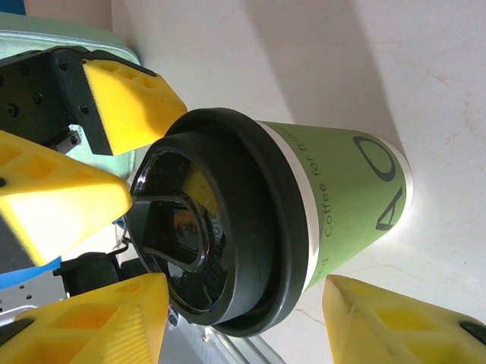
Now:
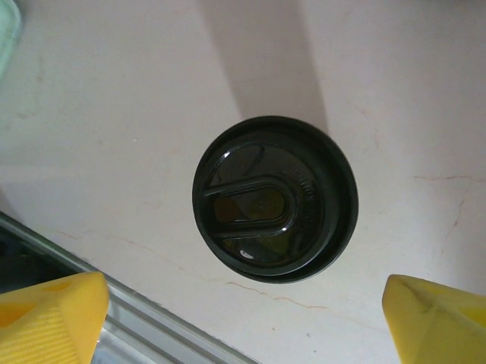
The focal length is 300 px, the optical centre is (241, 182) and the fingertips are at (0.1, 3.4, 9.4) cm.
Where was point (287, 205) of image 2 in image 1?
[199, 242]
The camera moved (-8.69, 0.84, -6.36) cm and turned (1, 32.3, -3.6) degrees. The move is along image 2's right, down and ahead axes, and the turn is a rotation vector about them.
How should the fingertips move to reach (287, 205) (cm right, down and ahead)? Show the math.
Same point in image 1: (199, 242)
Lens distortion: small
Corrected for the turn = (199, 242) rotated by (-1, -32.3, 3.6) degrees = (-20, 257)
Shift in x = -20 - 287 = -307 px
Pixels from centre = -20 - 241 = -261 px
Depth = (focal length * move right - pixels from centre * move ahead) / shift = (300 * (-8.69) - (-261) * (-6.36)) / (-307) = (-2607 - 1659.96) / (-307) = -4266.96 / (-307) = 13.9 cm
Right of the camera = (x - centre x) * depth / focal length = (287 - 241) * 13.9 / 300 = 2.1 cm
Down from the camera = (y - centre y) * depth / focal length = (205 - 182) * 13.9 / 300 = 1.1 cm
From the fingertips = (right, down, depth) - fingertips = (2.1, 1.1, 13.9) - (0.1, 3.4, 9.4) = (2.0, -2.3, 4.5) cm
Between the fingers? no
